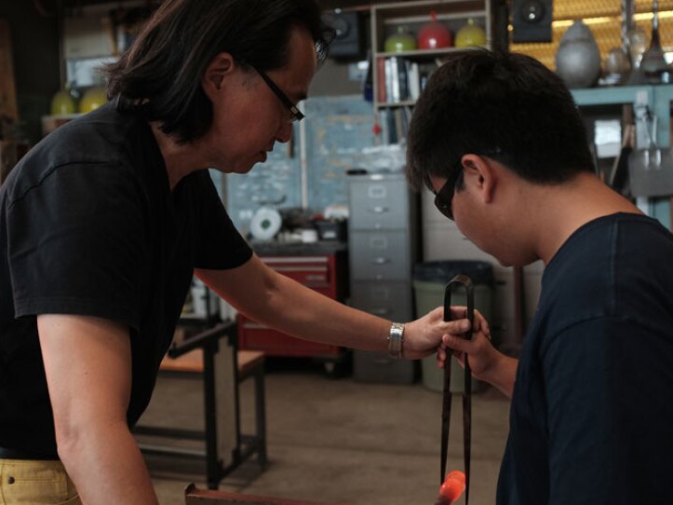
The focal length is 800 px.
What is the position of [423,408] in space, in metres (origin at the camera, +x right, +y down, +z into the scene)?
(0.51, 0.93, 4.78)

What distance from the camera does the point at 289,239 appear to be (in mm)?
5782

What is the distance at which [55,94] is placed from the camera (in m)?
7.13

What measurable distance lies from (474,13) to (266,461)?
367 cm

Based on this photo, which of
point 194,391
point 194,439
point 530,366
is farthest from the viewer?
point 194,391

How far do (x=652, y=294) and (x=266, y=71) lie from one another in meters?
0.67

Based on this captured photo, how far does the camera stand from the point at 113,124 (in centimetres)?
115

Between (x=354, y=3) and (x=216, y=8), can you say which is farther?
(x=354, y=3)

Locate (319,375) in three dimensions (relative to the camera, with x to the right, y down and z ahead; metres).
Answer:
(-0.12, 0.87, 5.70)

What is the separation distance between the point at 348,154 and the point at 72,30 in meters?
2.87

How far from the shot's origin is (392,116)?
5830 mm

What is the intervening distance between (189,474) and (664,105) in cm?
328

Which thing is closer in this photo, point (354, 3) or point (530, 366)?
point (530, 366)

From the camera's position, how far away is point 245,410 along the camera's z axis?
482 centimetres

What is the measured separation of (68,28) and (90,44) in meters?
0.29

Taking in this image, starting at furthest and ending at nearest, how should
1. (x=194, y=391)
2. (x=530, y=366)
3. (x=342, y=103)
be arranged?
(x=342, y=103), (x=194, y=391), (x=530, y=366)

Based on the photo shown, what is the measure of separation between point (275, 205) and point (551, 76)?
18.2 feet

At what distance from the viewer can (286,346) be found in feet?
18.3

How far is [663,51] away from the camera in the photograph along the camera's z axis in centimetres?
479

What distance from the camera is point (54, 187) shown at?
1.02 metres

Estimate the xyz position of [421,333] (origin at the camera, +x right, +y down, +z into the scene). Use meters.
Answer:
(0.17, 0.16, 1.62)

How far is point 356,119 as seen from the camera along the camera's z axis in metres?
6.30

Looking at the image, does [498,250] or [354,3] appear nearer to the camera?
[498,250]
